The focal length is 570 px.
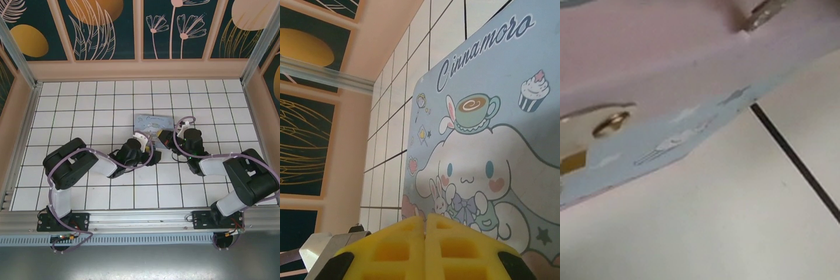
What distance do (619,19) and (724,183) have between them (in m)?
0.106

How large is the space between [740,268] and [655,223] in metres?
0.026

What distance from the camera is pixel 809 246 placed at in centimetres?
16.9

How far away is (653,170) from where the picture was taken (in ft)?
0.482

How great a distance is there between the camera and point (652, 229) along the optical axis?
0.140 meters

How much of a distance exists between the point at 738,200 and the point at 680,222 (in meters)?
0.022

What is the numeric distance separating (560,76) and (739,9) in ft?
0.094

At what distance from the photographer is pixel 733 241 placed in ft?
0.504

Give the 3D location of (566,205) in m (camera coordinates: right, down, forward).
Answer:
(-0.030, 0.015, 0.125)

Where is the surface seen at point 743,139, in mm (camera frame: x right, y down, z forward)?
(12, 0, 175)

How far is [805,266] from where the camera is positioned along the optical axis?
0.164 metres

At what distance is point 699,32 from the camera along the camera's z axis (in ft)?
0.221

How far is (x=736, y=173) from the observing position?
0.166 m

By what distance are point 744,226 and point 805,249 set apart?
0.020 m

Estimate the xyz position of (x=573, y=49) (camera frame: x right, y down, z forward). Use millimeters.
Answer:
(-12, -9, 55)

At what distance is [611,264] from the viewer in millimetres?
129

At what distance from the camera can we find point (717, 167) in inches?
6.43
